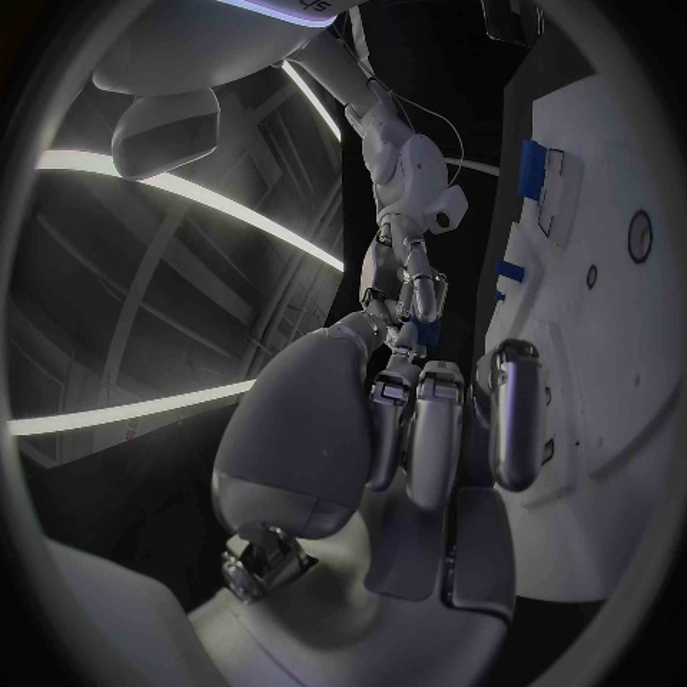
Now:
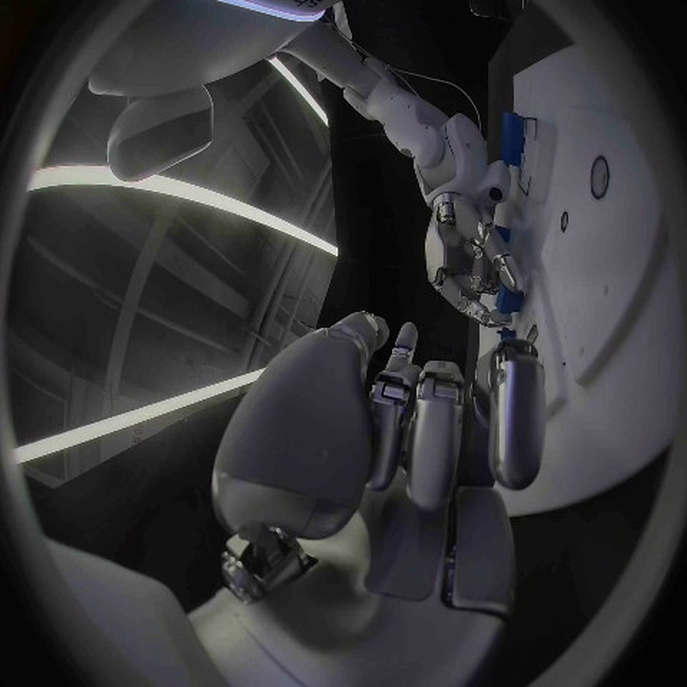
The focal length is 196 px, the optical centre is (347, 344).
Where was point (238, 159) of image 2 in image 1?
[251, 167]
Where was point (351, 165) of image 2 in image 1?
[361, 183]
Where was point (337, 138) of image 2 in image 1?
[347, 155]
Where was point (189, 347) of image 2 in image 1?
[190, 347]
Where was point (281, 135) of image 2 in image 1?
[294, 147]
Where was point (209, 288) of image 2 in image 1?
[214, 291]
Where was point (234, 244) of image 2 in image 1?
[241, 250]
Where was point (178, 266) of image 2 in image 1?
[184, 266]
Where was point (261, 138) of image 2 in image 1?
[274, 147]
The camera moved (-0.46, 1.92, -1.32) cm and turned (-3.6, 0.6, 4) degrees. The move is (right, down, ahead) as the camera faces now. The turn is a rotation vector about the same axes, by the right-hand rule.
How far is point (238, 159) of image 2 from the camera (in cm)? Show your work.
In image 1: (251, 167)
Lens distortion: too large to triangulate
Depth by eye ≈ 152.5 cm
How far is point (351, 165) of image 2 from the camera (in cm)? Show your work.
In image 1: (361, 183)
Lens distortion: too large to triangulate
Depth by eye ≈ 106.7 cm
